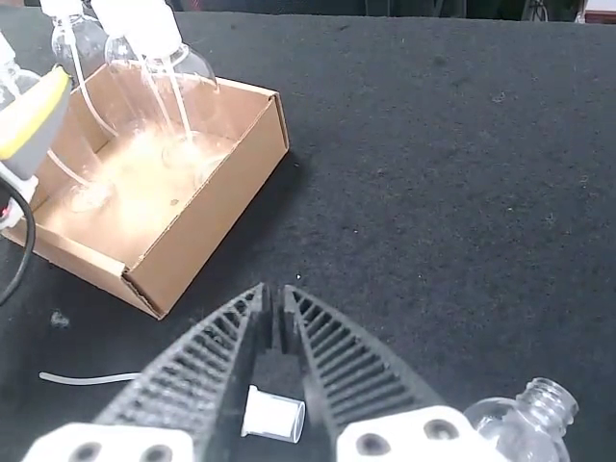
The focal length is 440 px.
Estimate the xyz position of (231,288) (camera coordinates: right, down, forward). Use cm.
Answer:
(-4.0, 3.5, 24.8)

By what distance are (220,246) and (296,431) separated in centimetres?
11.5

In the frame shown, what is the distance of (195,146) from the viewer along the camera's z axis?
30.6 cm

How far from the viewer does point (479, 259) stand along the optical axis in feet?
0.77

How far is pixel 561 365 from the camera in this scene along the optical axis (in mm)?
199

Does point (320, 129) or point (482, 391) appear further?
point (320, 129)

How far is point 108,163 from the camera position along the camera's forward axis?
1.048 ft

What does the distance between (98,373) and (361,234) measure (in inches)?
6.40

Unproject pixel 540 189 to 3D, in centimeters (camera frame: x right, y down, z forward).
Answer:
(13.9, -2.2, 25.2)

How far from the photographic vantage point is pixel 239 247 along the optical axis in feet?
0.86

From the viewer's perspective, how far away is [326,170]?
0.28 metres

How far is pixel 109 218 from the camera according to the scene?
0.29m

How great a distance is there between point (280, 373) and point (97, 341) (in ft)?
0.35

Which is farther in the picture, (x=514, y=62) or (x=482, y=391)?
(x=514, y=62)

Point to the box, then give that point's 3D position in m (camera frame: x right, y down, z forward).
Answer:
(182, 242), at (-0.064, 0.008, 0.234)

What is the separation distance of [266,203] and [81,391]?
146 millimetres

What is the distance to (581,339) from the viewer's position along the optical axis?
8.03 inches

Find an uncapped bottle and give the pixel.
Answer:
(524, 423)
